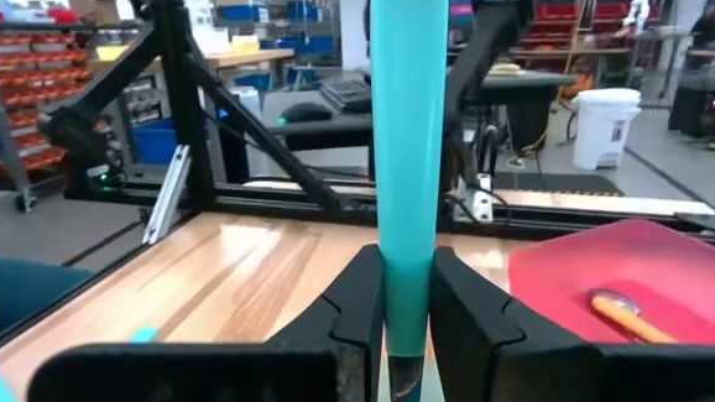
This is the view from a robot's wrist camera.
> Tell me how far into the scene the spot at pixel (631, 129) sits, measured from the camera. No need to be exact.
~4.3 metres.
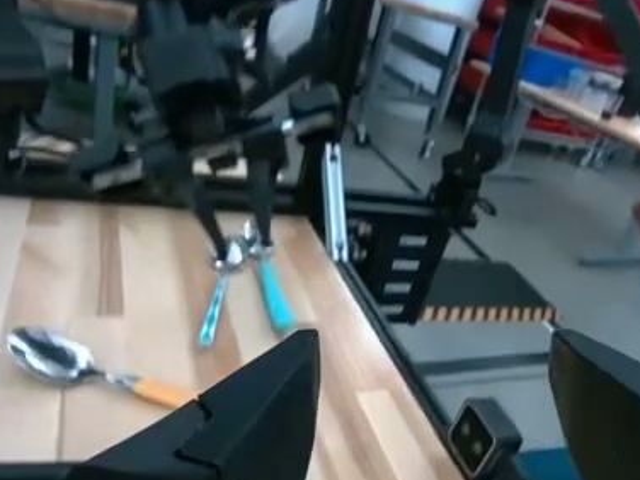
> Tell me how far into the scene the spot at pixel (511, 201) sits, measured from the camera. No need to be exact.
~3.7 metres.
